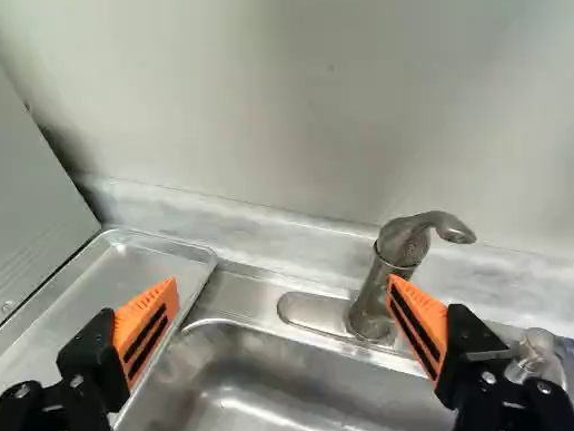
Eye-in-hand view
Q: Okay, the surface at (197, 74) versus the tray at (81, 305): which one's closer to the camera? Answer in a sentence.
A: The surface at (197, 74) is the nearer one.
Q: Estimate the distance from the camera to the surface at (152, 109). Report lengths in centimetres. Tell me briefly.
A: Depth: 35.7 cm.
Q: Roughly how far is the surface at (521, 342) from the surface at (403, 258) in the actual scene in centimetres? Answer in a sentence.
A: They're about 21.3 cm apart.
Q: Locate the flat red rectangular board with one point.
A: I don't see any flat red rectangular board in this image.
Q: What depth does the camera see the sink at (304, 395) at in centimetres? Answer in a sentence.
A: The sink at (304, 395) sits about 42.3 cm away.
